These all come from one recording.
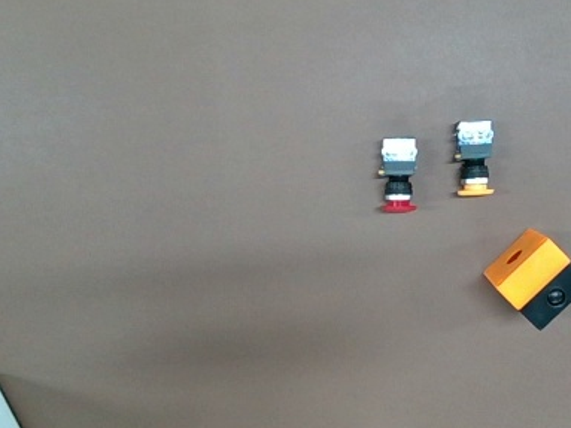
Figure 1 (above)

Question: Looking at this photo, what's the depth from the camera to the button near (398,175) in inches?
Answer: It's about 23.8 in away.

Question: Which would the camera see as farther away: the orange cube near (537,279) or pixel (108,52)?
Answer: The farther one is pixel (108,52).

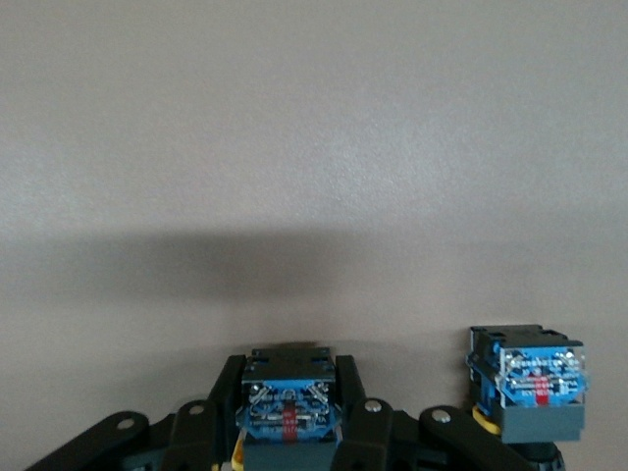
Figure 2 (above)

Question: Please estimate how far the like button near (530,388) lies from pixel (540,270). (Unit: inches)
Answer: ~2.1 in

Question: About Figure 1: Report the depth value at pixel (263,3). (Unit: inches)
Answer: I'd say 24.5 in.

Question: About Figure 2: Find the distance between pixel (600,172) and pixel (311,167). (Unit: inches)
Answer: Best guess: 5.1 in.

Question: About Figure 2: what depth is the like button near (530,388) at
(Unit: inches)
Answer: Estimated at 5.6 in.

